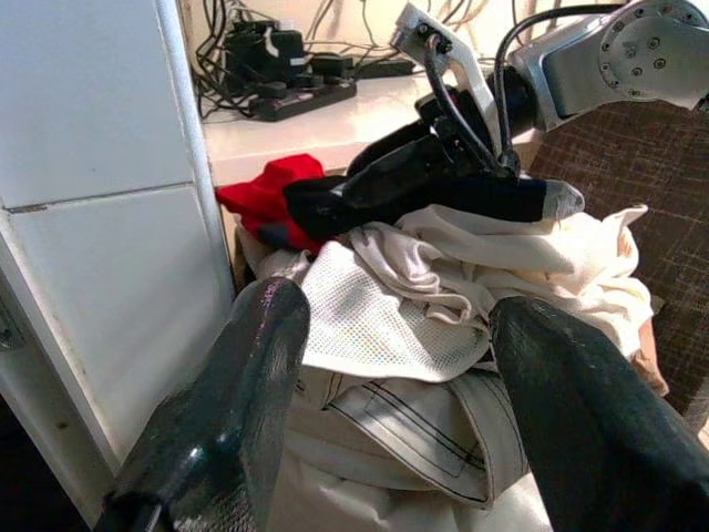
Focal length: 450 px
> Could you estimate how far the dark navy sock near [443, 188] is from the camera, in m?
about 0.328 m
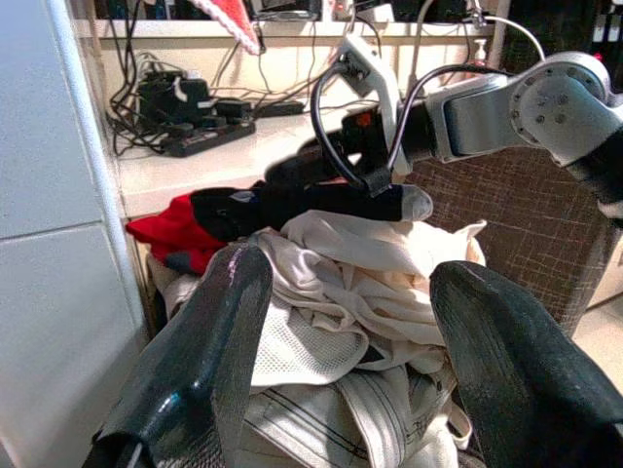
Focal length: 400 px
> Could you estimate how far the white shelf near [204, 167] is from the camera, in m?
about 0.693 m
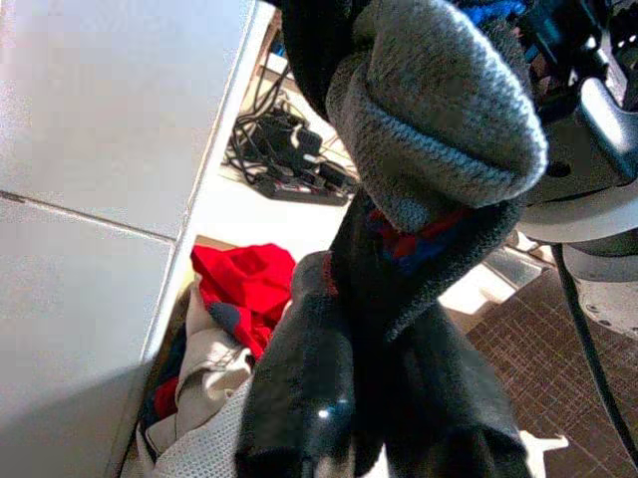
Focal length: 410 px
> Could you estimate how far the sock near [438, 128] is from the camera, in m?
about 0.054 m
